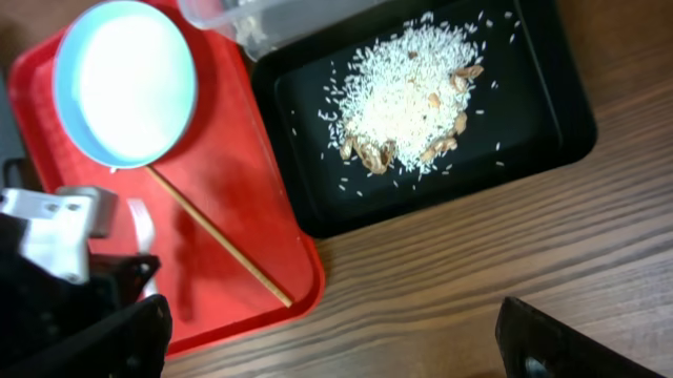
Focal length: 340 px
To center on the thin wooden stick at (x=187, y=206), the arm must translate left.
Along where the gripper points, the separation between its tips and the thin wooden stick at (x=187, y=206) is twenty-eight centimetres.
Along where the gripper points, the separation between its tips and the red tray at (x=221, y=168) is twenty-nine centimetres.
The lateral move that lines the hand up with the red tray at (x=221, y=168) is thirteen centimetres to the left.
